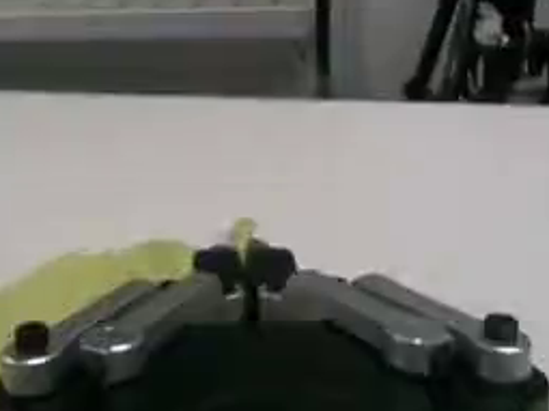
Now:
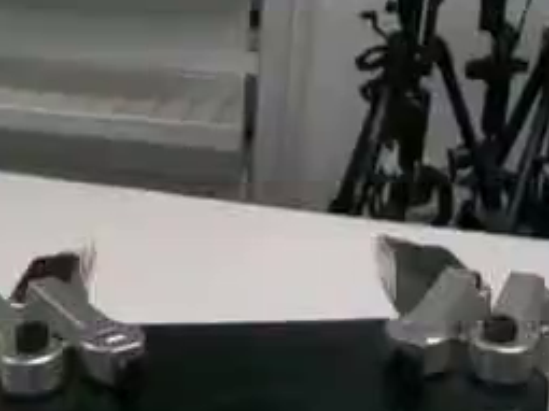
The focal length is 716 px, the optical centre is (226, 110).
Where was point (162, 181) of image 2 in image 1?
[212, 82]
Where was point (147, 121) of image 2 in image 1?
[194, 12]
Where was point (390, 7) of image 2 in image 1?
out of view
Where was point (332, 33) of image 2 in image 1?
out of view
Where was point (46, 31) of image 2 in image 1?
out of view
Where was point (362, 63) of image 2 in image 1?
out of view
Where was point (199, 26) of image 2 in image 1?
out of view
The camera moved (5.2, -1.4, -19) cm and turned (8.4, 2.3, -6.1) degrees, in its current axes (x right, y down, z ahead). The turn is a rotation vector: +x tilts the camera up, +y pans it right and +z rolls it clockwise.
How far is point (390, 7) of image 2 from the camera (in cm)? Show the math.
Match in image 1: out of view, so can't triangulate
Estimated depth: about 123.7 cm
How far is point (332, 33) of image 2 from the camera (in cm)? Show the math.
Match in image 1: out of view, so can't triangulate
Estimated depth: about 159.5 cm
